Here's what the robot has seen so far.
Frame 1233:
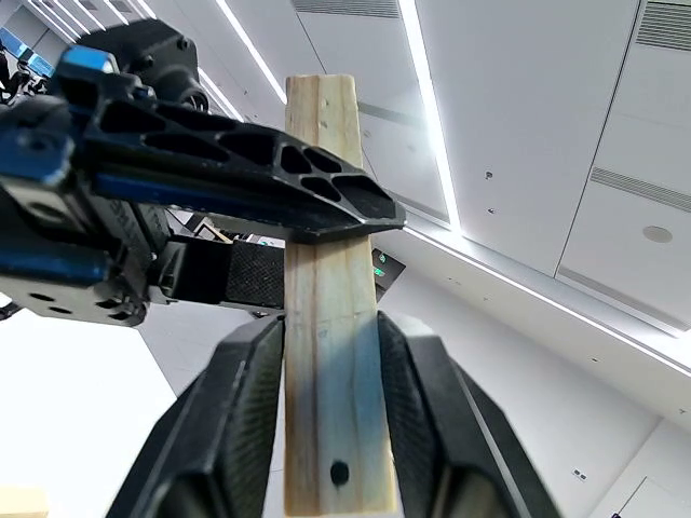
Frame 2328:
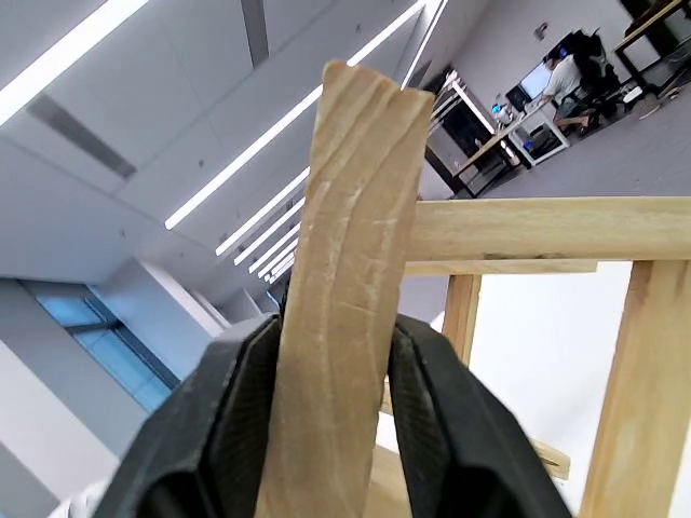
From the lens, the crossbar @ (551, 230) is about 10.5 cm away.
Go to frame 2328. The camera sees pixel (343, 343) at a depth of 8.2 cm.
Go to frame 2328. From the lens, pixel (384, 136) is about 8.9 cm away.
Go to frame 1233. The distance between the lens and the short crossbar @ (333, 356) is 9.7 cm.
